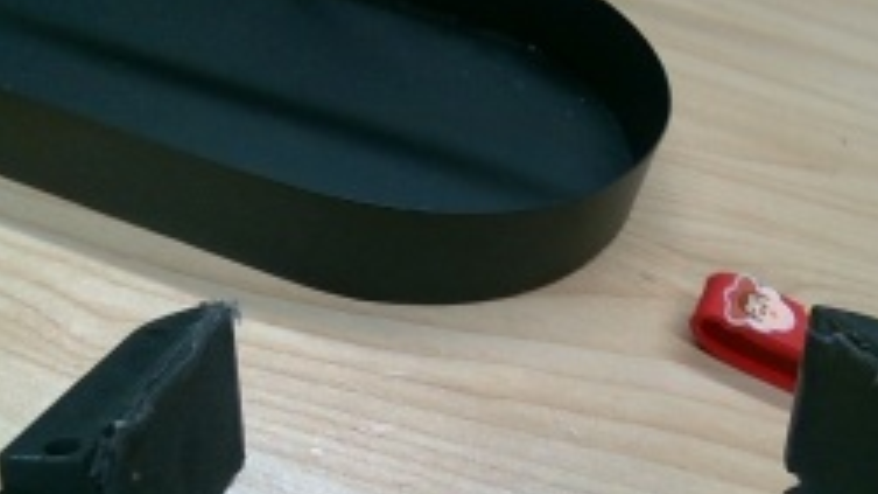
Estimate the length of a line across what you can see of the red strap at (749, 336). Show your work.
True size ~ 2.2 cm
Edge pixels: (736, 367), (772, 287)
Apparent size = sqrt((772 - 736)**2 + (367 - 287)**2) = 88 px
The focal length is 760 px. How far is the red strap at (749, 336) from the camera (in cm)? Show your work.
Distance from the camera = focal length * true size / apparent size = 760 * 2.2 / 88 = 19.0 cm
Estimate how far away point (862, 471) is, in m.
0.080
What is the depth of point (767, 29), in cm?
34.1
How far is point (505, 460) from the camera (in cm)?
16.1
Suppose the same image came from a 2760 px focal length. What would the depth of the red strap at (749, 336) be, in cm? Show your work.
Distance from the camera = focal length * true size / apparent size = 2760 * 2.2 / 88 = 69.0 cm
